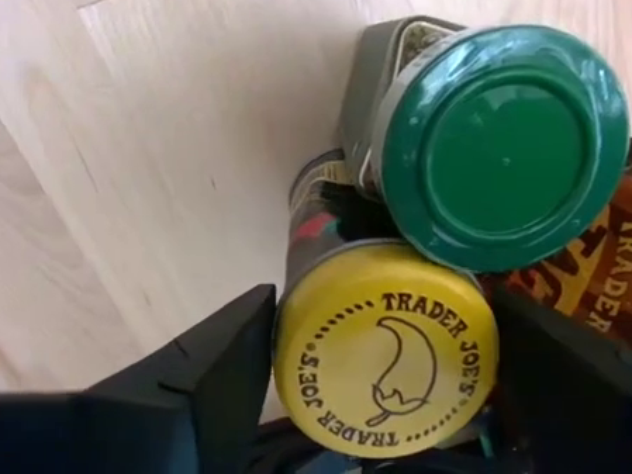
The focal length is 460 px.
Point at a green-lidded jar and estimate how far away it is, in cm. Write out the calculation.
Pixel: (484, 123)
Edges: (474, 269), (492, 29)
Span in pixels = √((492 − 474)² + (269 − 29)²) = 241 px
True span ≈ 4.2 cm
Depth = focal length × true span ÷ span in pixels = 460 × 4.2 ÷ 241 = 8.0 cm
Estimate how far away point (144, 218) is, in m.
0.19
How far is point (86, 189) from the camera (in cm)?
18.3
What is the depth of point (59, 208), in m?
0.18
